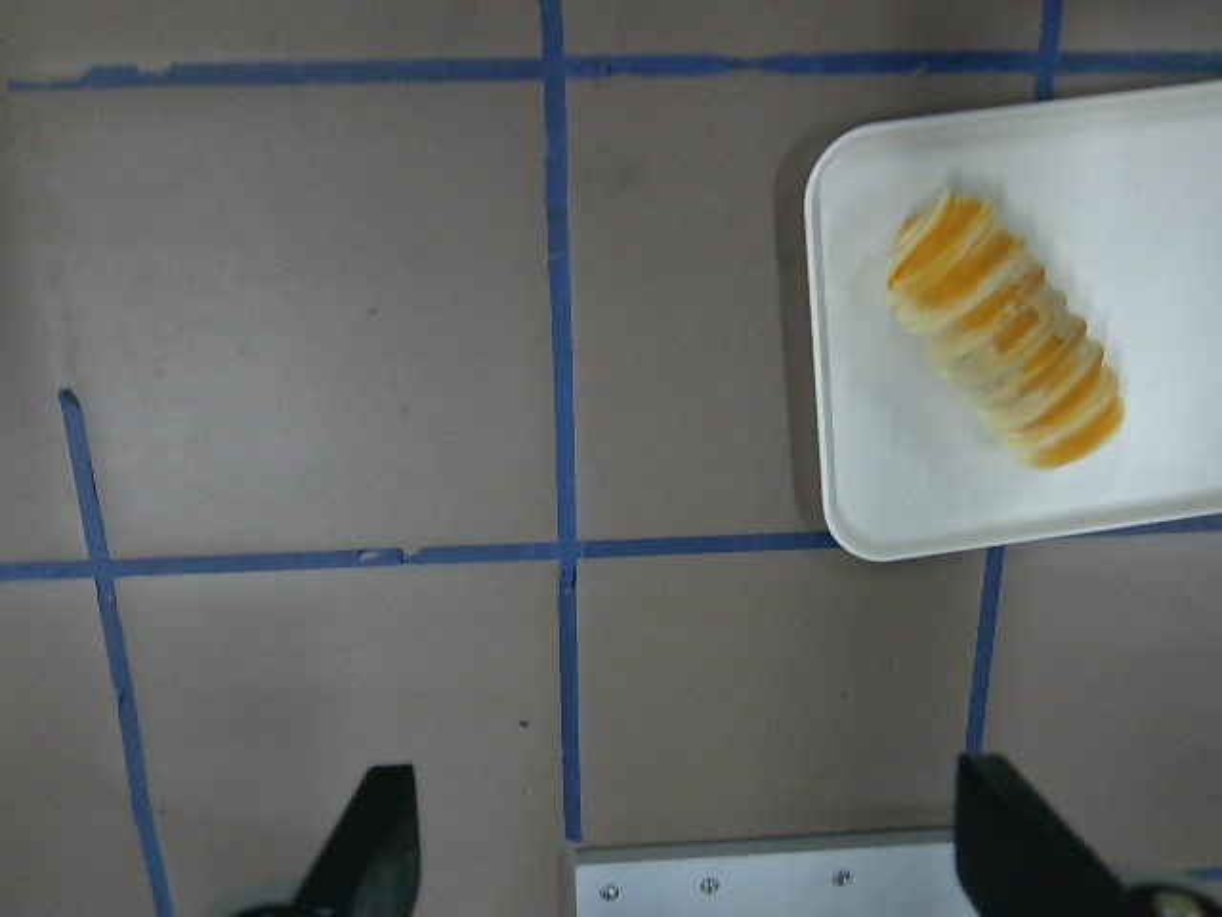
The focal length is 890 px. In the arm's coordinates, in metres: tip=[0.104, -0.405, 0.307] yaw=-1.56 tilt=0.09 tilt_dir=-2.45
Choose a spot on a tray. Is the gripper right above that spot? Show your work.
Tray: at (1146, 213)
Going straight down, the gripper lands at: (603, 460)
Gap right in the image ≈ 0.277 m
Gap up in the image ≈ 0.121 m
Image right, in the arm's axes = (cos(yaw), sin(yaw)) = (cos(-1.56), sin(-1.56)) = (0.011, -1.000)
Image up, in the arm's axes = (-sin(yaw), cos(yaw)) = (1.000, 0.011)
Move = gap right × image right + gap up × image up = 0.277 × (0.011, -1.000) + 0.121 × (1.000, 0.011) = (0.124, -0.276) m
New position = tip + move = (0.104, -0.405) + (0.124, -0.276) = (0.228, -0.681) m
Distance to move = √(0.124² + (-0.276)²) = 0.303 m
Lined up (within 0.02 m)? 0.303 ≥ 0.02, so no
